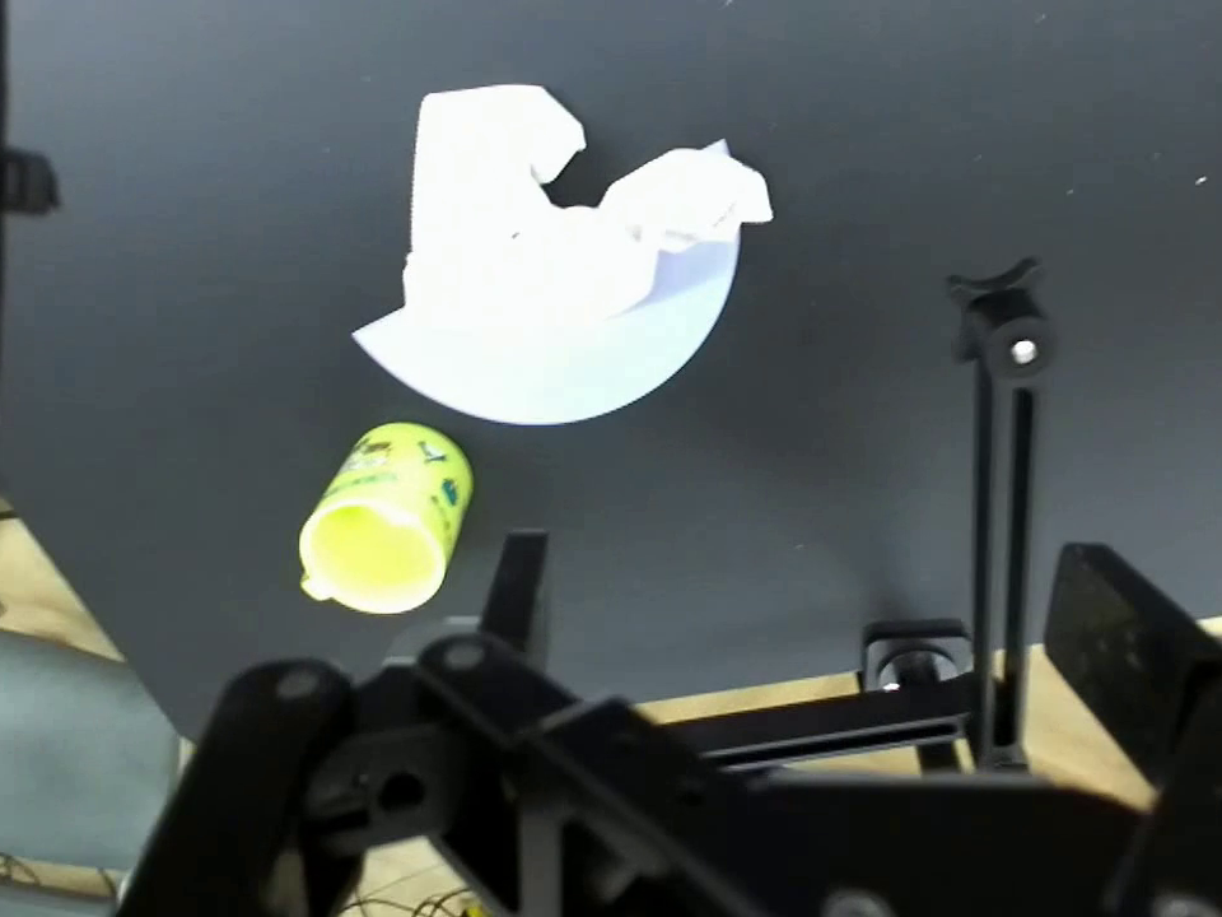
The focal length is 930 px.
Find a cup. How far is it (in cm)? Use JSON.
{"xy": [373, 562], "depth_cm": 60.2}
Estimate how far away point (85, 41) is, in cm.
51.3
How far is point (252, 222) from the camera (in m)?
0.562
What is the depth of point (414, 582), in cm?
58.7
